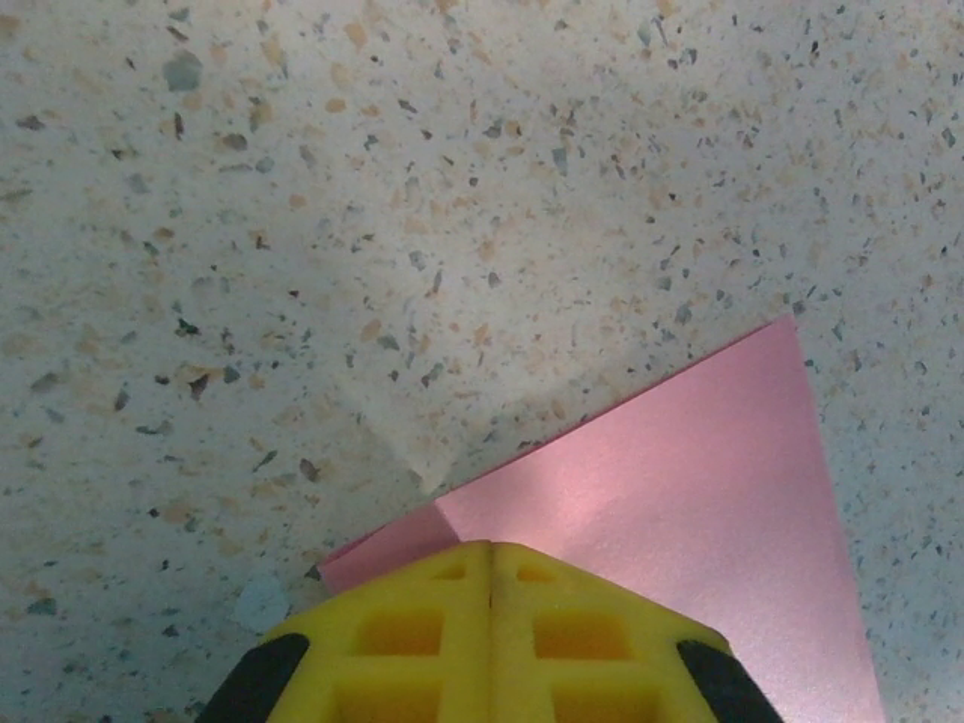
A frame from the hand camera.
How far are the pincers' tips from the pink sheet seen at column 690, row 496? Around 4.2 centimetres, I'd say.
